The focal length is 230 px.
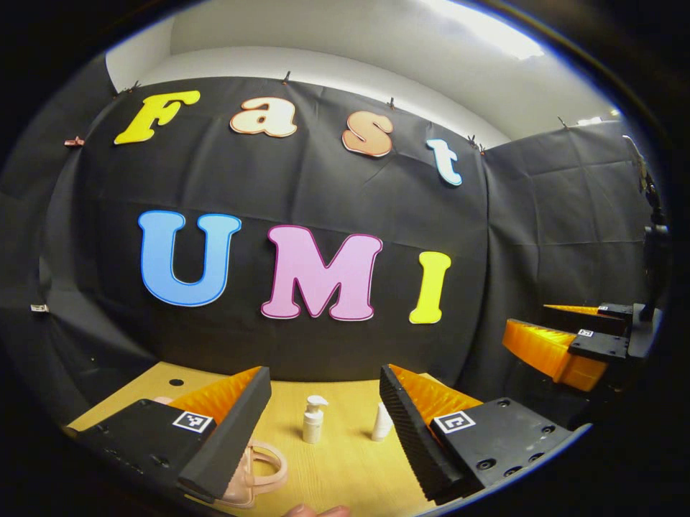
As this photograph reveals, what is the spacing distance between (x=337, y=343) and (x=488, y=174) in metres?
1.190

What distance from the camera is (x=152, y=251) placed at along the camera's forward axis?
54.1 centimetres

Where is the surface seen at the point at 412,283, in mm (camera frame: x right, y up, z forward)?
(238, -98, 797)

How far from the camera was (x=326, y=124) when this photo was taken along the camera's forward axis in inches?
29.28

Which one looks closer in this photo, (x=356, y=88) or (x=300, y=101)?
(x=300, y=101)

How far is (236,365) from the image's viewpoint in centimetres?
65.1

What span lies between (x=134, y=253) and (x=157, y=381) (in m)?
0.501

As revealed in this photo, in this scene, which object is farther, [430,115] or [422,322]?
[430,115]

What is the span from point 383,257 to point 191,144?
31.41 inches

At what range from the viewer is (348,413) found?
0.555m

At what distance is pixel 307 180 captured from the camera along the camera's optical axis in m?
0.703

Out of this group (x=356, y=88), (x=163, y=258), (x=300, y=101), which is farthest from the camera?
(x=356, y=88)

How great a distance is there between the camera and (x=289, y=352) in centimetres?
68.6

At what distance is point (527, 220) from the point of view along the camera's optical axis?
2.664 ft

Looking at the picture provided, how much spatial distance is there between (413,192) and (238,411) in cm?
89.0

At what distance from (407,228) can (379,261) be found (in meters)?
0.179

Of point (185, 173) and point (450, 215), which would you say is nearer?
point (185, 173)

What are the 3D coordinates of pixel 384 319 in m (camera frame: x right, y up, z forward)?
(0.134, -0.235, 0.759)

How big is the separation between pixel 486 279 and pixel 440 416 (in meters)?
1.051

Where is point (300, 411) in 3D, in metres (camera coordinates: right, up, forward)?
(-0.126, -0.521, 0.549)

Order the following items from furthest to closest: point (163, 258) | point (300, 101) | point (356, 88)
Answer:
point (356, 88) → point (300, 101) → point (163, 258)

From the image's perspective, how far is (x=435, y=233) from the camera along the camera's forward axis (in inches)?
33.31

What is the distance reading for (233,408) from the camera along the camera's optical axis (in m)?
0.077
